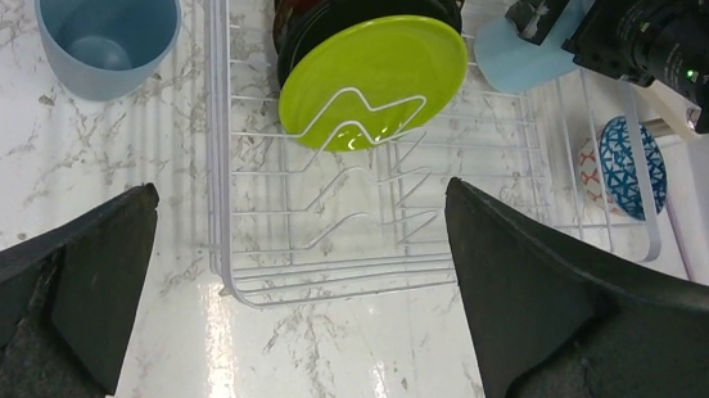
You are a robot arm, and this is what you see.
Is the lime-green plate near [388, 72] still farther away than 10 centimetres along the line the tool tip is pointing? (Y/N) Answer: Y.
Relative to where the hand is now, is the light blue cup near [108, 9] left or right? Answer: Left.
How far left/right must the TCP travel to sit in line with the lime-green plate? A rough figure will do. Answer: 6 centimetres right.
What forward distance along the tool axis separates the fingertips from the light blue cup near [108, 9]? A rough figure will do. Answer: Approx. 21 centimetres.
